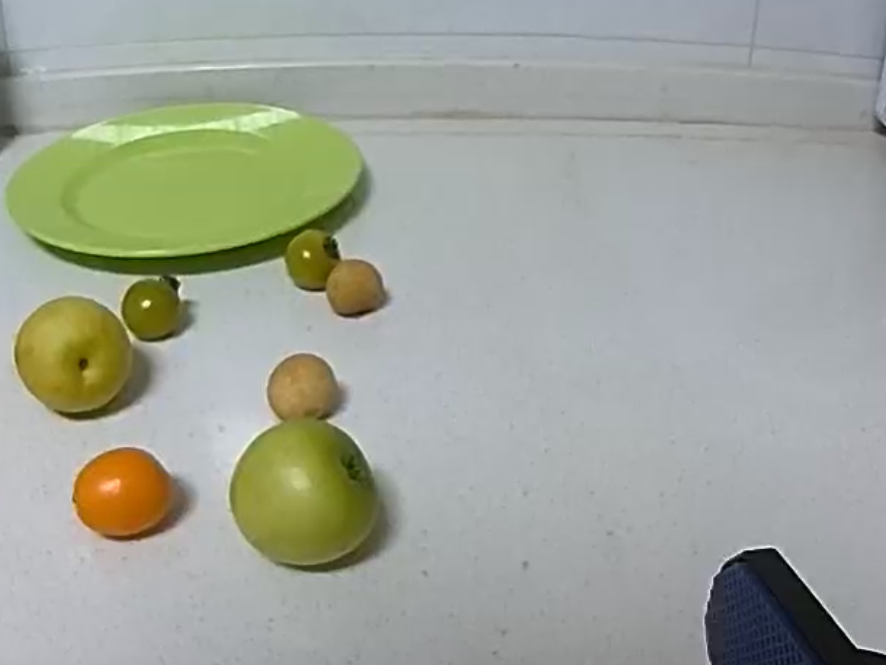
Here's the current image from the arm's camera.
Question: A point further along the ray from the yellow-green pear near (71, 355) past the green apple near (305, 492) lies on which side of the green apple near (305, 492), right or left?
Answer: Right.

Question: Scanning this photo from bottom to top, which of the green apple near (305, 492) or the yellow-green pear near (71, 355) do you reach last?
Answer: The yellow-green pear.

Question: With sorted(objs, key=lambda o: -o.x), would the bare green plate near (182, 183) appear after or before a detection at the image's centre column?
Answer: After.

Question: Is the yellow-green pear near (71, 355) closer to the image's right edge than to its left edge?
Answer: No.

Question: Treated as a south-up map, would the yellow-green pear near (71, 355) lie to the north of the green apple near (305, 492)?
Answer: No.

